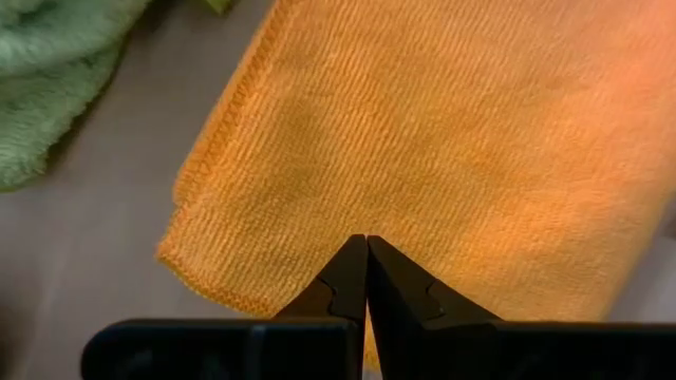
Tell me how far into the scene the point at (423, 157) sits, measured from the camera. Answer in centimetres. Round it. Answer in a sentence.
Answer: Along the camera's viewing axis, the point at (423, 157) is 12cm out.
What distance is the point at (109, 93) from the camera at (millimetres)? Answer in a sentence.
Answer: The distance from the camera to the point at (109, 93) is 123mm.
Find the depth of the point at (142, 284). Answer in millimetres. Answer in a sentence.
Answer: The point at (142, 284) sits 126mm from the camera.
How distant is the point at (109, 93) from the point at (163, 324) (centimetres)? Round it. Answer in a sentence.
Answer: The point at (163, 324) and the point at (109, 93) are 12cm apart.
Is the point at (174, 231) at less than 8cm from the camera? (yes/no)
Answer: no
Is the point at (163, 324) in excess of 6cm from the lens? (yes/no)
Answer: no
